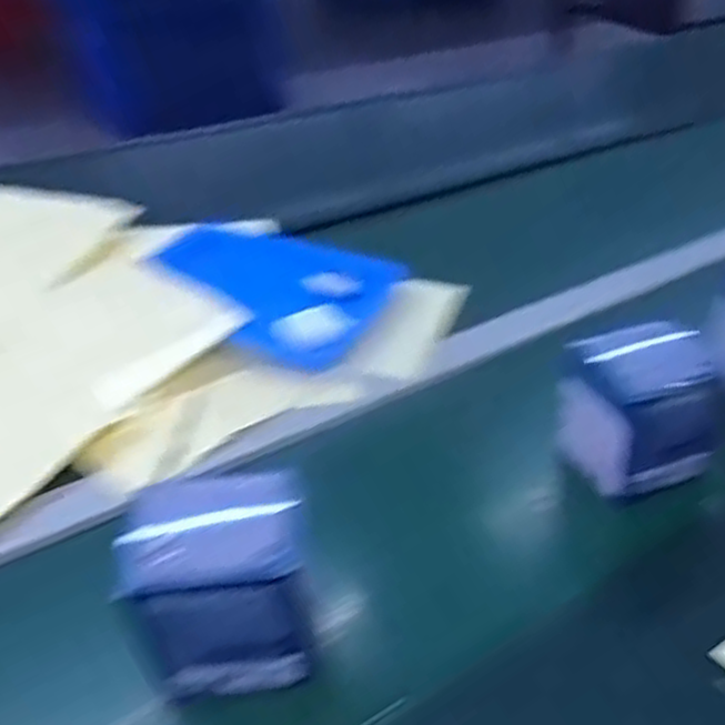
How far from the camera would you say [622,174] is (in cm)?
157.7

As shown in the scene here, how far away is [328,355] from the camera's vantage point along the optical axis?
69.8 centimetres

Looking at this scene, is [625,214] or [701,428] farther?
[625,214]

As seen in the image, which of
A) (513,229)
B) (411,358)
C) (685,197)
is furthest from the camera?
(513,229)

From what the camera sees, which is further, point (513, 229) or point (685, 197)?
point (513, 229)

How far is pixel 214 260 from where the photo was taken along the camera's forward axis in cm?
83.7

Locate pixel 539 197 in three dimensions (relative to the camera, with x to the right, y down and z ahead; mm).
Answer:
(385, -342, 1798)

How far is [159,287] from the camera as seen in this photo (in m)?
0.778

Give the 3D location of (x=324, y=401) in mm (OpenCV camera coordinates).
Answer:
(-25, 34, 689)

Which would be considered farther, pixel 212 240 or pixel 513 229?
pixel 513 229

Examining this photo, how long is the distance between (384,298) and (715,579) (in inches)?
16.08

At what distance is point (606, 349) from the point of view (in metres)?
0.551

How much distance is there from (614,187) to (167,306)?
109.5 cm

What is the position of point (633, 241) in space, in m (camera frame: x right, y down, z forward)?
(0.529, -0.231, 1.590)

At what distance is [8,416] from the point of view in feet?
2.295

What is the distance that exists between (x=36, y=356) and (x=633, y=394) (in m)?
0.471

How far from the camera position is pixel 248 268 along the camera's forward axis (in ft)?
2.725

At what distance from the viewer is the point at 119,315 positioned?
2.492ft

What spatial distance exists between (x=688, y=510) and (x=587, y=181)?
1.181 m

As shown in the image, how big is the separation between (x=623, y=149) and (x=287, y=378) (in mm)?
1111

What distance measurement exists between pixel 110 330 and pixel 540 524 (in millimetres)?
388

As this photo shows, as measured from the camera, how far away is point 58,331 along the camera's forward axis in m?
0.745

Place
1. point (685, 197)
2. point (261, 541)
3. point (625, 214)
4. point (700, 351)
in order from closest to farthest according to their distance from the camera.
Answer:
point (261, 541)
point (700, 351)
point (685, 197)
point (625, 214)
